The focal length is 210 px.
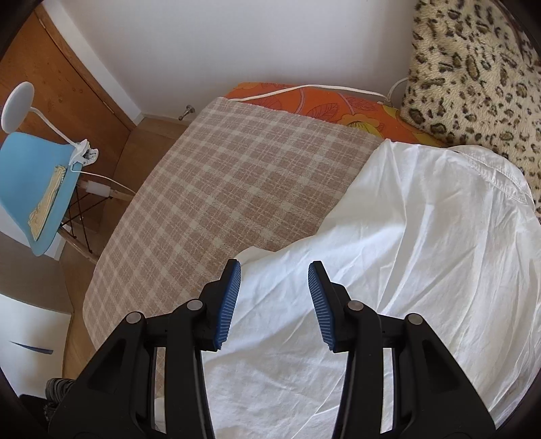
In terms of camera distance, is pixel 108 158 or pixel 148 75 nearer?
pixel 148 75

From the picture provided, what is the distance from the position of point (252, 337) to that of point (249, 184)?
182 millimetres

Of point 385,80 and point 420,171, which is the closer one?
point 420,171

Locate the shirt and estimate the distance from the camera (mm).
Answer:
(423, 253), 164 mm

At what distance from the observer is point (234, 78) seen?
507 millimetres

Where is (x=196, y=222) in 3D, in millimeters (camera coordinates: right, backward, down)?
(-100, -263, 7)

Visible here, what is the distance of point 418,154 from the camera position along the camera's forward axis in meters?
0.19

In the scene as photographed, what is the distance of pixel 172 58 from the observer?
1.722 ft

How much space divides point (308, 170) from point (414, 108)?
189 millimetres

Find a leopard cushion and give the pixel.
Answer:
(473,68)

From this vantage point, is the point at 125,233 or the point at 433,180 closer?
the point at 433,180

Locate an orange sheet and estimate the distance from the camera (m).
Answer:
[321, 105], 0.308 m

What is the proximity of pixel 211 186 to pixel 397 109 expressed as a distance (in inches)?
13.06

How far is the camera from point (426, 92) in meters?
0.19

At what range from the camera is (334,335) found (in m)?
0.06

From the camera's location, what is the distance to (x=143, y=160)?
3.370ft

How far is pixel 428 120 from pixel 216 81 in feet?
2.00

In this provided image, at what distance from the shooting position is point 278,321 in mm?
178

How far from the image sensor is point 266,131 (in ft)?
1.00

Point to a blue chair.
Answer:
(34, 189)

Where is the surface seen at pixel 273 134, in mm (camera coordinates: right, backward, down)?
(2, -299, -124)
